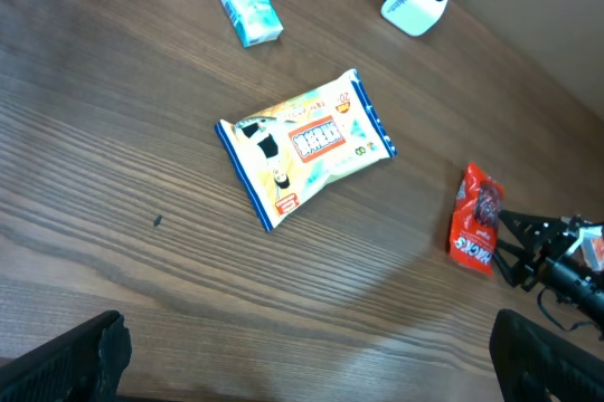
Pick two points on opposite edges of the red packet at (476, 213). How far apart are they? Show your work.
True size ~ 16.0 cm
Edges: (468, 267), (483, 174)
Size in the image = sqrt((483 - 468)**2 + (267 - 174)**2) = 94 px
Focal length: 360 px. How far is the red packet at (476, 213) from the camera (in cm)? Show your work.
Depth = focal length * true size / size in the image = 360 * 16.0 / 94 = 61.3 cm
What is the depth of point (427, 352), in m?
0.523
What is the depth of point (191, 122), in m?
0.411
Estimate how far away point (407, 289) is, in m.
0.522
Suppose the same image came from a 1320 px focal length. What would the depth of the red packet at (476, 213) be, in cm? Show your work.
Depth = focal length * true size / size in the image = 1320 * 16.0 / 94 = 224.7 cm
